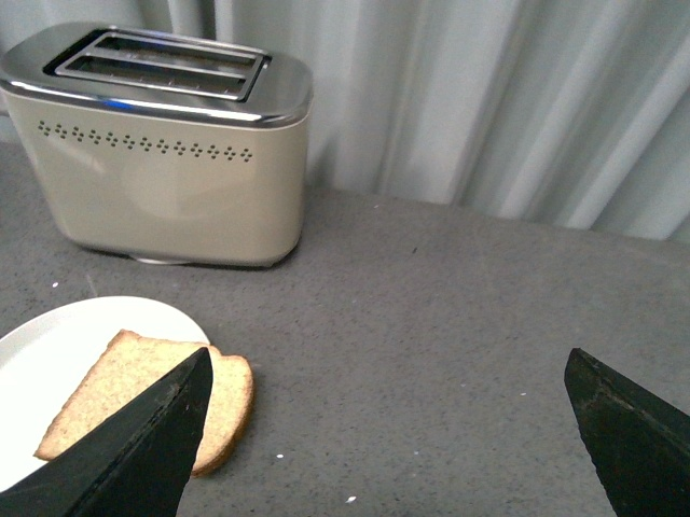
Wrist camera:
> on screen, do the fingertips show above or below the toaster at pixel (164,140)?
below
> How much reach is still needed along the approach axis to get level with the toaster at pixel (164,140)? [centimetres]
about 26.9 cm
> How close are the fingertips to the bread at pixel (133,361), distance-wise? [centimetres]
about 30.9 cm
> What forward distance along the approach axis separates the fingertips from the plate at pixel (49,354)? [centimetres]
about 19.6 cm
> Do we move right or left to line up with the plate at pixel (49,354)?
left
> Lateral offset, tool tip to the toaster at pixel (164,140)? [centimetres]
15.4 cm left
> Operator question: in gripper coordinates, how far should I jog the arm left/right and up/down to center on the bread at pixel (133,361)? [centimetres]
18.0 cm left; 17.1 cm down
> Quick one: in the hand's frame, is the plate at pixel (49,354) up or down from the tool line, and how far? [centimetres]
17.7 cm down
